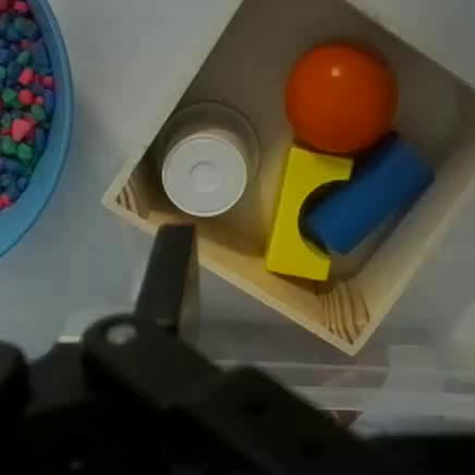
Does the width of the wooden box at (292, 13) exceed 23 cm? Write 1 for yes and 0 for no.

0

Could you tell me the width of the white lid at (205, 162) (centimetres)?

around 3.8 cm

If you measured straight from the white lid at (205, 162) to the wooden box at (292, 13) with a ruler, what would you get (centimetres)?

around 8.2 cm

